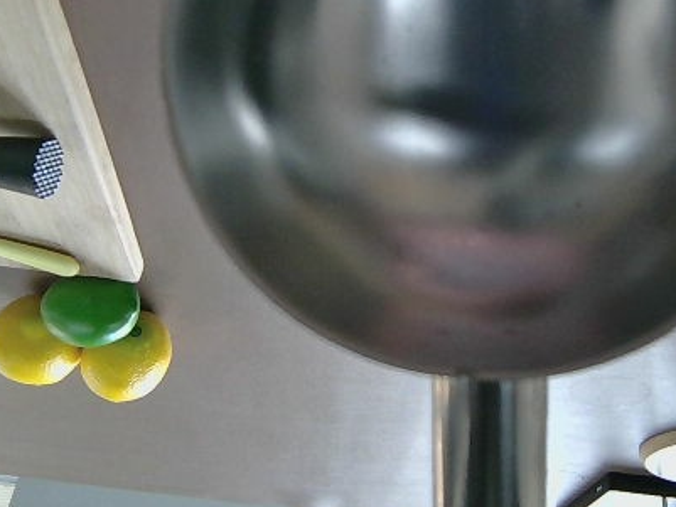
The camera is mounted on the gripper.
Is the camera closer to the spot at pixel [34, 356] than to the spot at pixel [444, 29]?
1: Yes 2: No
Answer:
2
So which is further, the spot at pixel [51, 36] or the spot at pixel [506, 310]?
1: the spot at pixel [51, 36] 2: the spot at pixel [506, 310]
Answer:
1
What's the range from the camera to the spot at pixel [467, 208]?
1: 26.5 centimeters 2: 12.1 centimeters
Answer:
2
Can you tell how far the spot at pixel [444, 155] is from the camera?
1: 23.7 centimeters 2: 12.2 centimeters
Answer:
2
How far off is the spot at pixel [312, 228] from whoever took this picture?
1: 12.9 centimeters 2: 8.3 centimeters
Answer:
1
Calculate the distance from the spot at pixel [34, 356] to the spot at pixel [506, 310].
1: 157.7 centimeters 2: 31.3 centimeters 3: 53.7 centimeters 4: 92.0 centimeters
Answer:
3
